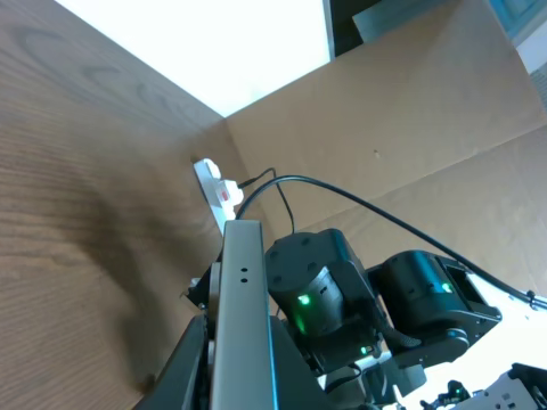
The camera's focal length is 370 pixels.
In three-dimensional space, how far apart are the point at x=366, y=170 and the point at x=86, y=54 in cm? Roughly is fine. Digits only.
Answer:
77
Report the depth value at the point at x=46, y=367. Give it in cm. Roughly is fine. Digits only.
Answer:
25
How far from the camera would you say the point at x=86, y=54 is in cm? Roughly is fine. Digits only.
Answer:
49
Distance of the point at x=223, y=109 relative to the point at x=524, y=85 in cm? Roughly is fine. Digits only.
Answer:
78
